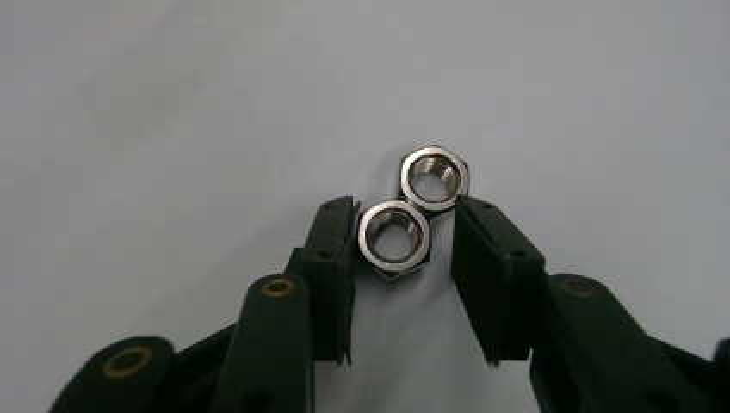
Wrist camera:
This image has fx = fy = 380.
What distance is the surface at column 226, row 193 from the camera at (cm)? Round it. 12 centimeters
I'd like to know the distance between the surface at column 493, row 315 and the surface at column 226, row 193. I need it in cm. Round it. 9 centimeters
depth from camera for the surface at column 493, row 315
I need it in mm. 73 millimeters
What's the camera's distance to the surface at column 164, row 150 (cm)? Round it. 12 centimeters
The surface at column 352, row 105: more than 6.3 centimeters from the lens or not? yes
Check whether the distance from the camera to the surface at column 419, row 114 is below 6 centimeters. no
